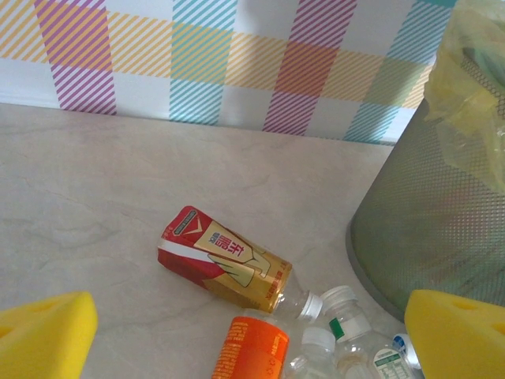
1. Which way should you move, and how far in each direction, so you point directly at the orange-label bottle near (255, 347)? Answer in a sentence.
In the plane at right angles to the fingers, the tool must move to align with the orange-label bottle near (255, 347) by 0.01 m right and 0.16 m down.
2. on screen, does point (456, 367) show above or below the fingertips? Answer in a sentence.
Point (456, 367) appears below the fingertips in the image.
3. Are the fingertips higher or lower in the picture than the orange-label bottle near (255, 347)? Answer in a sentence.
The fingertips are higher in the picture.
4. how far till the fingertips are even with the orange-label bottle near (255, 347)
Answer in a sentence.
Projected onto the approach axis, the distance from the fingertips to the orange-label bottle near (255, 347) comes to 0.11 m.
